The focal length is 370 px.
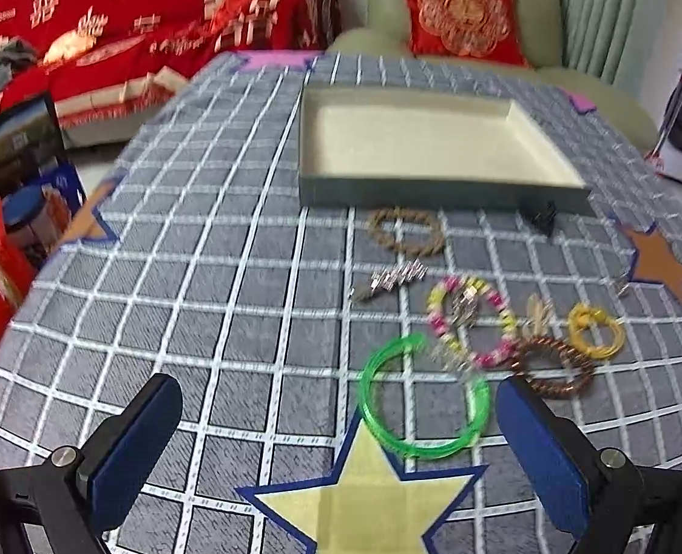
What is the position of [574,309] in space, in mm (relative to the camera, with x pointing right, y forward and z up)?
(182, 251, -26)

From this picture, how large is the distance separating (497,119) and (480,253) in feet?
0.916

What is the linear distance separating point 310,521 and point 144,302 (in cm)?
18.3

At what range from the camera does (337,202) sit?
303 mm

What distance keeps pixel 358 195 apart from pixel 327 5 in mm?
897

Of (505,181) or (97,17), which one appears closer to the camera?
(505,181)

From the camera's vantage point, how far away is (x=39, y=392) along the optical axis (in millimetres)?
184

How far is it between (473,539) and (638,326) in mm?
224

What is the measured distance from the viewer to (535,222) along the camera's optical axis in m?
0.306

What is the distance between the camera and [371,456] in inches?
7.30

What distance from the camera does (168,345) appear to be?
8.73 inches

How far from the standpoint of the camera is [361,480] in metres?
0.176

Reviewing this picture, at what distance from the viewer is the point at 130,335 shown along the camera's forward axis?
224 millimetres

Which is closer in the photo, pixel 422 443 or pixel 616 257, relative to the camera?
pixel 422 443

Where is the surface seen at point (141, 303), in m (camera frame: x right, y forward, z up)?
(-0.143, 0.241, -0.020)

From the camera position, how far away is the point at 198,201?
1.026ft

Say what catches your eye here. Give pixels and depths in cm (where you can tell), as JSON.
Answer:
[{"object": "rope bracelet", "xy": [405, 232]}, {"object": "brown twisted bracelet", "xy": [553, 364]}, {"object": "checked tablecloth", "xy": [224, 292], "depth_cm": 25.2}, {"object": "small black clip", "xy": [541, 217], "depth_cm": 29.9}, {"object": "tray", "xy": [428, 139], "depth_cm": 39.5}, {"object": "yellow star", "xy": [362, 515], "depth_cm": 16.4}]

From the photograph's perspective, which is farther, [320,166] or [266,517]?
[320,166]
